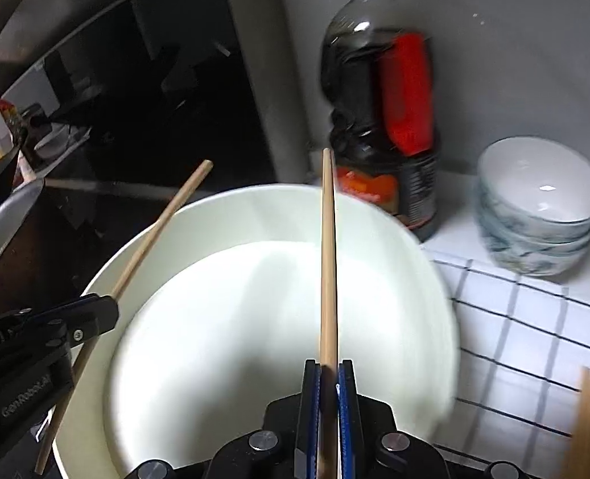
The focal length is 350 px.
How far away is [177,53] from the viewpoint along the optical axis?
0.317m

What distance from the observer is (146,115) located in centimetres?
41.0

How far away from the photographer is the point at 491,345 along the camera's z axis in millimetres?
230

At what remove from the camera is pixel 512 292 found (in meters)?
0.246

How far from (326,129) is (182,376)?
12.30 inches

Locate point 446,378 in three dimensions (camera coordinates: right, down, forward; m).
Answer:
(0.075, 0.068, 0.152)

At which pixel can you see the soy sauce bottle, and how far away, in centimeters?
[382,93], 24.7 centimeters

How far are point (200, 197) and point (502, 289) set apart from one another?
379mm

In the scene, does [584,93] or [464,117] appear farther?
[464,117]

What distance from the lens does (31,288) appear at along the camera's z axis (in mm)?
257

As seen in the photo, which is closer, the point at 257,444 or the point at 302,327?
the point at 257,444

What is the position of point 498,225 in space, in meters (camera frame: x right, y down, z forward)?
(0.157, -0.016, 0.241)

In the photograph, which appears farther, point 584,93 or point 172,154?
point 172,154

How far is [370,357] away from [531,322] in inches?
5.43

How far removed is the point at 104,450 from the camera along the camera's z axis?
8.04 inches

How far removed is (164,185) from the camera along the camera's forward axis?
0.503m

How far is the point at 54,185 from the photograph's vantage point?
75.7 centimetres

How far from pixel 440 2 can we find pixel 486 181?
0.172m
